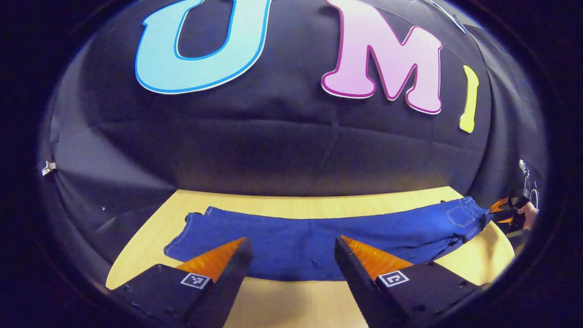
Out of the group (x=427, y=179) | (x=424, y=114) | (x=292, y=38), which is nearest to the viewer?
(x=292, y=38)

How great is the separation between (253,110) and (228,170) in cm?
19.7

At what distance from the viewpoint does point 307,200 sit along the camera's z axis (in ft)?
1.662

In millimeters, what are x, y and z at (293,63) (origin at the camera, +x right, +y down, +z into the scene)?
(4, -216, 273)

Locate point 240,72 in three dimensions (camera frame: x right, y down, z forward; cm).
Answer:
(-9.6, -19.5, 26.9)

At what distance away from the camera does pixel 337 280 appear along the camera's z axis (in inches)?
9.79

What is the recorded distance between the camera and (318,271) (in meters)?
0.271

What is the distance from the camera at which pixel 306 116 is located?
34.2 centimetres

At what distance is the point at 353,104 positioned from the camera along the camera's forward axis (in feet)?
1.083

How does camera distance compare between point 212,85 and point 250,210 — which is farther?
point 250,210

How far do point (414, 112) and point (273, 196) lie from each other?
48.9 cm

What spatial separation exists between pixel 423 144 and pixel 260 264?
22.29 inches

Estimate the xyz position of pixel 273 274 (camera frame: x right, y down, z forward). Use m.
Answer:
(-0.035, 0.242, 0.262)

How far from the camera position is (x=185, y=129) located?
0.333 meters

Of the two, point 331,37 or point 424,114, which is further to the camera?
point 424,114

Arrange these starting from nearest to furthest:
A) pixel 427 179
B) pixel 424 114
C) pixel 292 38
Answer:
pixel 292 38
pixel 424 114
pixel 427 179

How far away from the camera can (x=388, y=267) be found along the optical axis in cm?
8.0

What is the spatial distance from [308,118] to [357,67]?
0.166 metres

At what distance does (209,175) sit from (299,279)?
37.3 cm

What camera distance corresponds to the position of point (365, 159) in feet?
1.391

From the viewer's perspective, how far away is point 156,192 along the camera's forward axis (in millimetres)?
450

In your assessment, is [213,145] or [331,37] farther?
[213,145]

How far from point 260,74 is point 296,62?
73 mm
